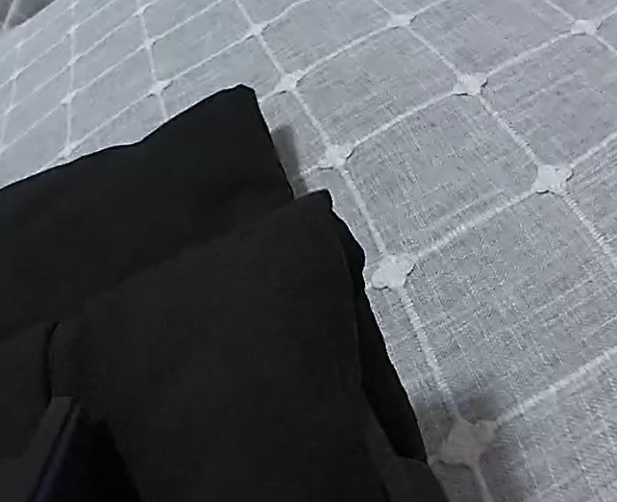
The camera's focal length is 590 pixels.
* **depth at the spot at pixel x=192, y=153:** 27 centimetres.
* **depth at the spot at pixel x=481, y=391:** 18 centimetres.
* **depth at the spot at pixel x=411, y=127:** 25 centimetres.
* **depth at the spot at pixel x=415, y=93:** 27 centimetres.
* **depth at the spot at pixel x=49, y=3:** 60 centimetres.
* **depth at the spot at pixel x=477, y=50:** 27 centimetres.
